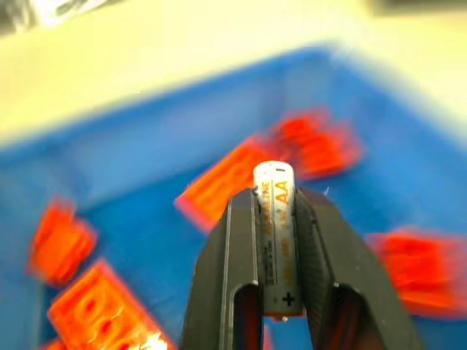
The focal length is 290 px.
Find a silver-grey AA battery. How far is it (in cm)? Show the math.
Pixel: (276, 232)
Opposite edges: (272, 161), (282, 315)
Apparent span = √((282 - 272)² + (315 - 161)²) = 154 px
True span ≈ 4.5 cm
Distance = focal length · true span / apparent span = 290 · 4.5 / 154 = 8.5 cm
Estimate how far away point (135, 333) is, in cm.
13.5
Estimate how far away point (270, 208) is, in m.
0.087
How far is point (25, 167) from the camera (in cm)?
17.5
